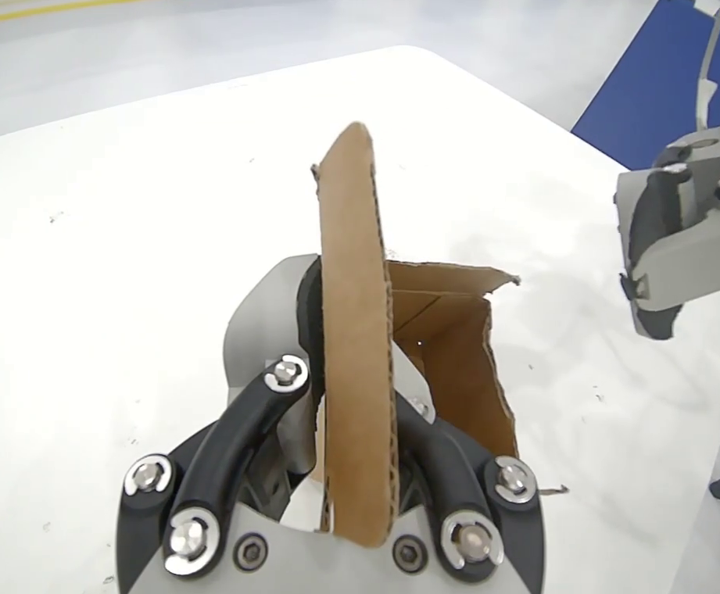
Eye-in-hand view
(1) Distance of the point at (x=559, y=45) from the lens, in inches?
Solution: It's roughly 126.2 in from the lens.
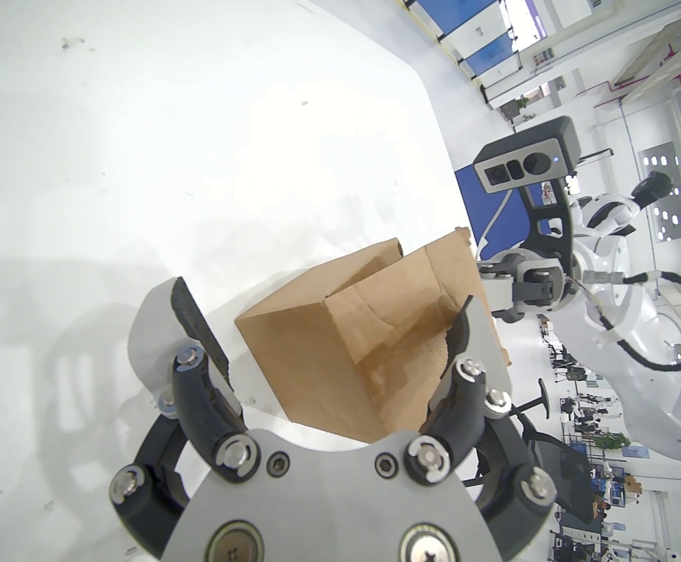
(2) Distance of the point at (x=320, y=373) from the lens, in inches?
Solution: It's roughly 4.8 in from the lens.
